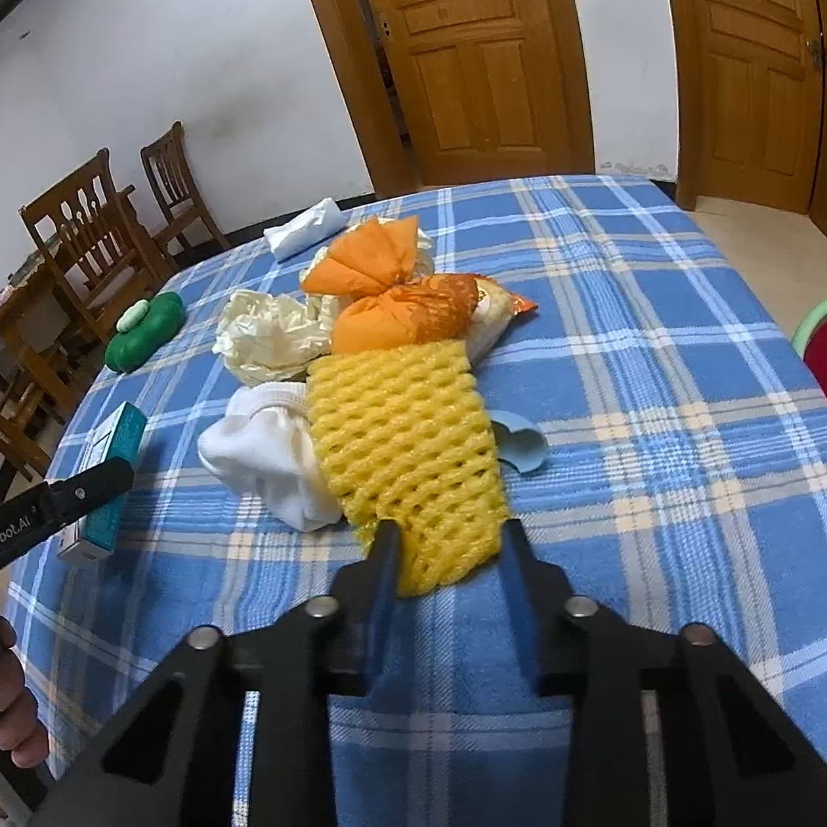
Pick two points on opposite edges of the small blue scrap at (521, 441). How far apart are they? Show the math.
Physical size ≈ 2.2 cm
Edges: (515, 413), (528, 474)
Size in pixels = √((528 − 515)² + (474 − 413)²) = 62 px
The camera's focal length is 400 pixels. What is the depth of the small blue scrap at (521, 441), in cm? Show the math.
Depth = focal length × physical size ÷ size in pixels = 400 × 2.2 ÷ 62 = 14.2 cm
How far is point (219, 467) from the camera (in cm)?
11.7
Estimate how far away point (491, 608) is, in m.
0.12
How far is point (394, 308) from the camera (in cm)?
14.6
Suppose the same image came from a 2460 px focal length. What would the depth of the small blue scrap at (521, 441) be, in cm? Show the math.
Depth = focal length × physical size ÷ size in pixels = 2460 × 2.2 ÷ 62 = 87.3 cm
